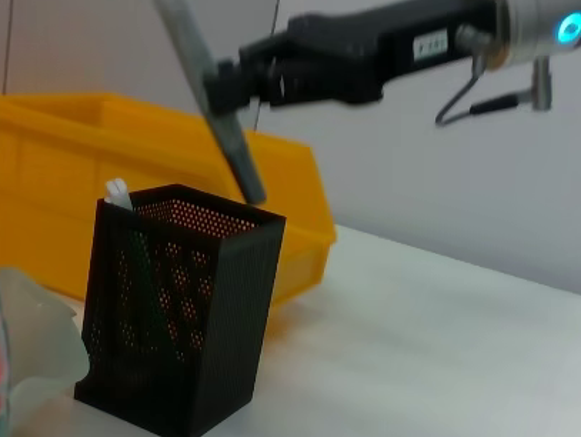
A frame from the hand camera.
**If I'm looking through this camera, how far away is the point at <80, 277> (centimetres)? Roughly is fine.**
Approx. 58 cm.

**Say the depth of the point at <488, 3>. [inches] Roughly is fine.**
Approx. 17 in.

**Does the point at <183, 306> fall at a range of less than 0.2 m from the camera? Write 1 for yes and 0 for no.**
0

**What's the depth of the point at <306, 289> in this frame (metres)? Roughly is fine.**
Approx. 0.62 m.

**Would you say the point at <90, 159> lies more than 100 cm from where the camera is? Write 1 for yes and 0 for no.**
0

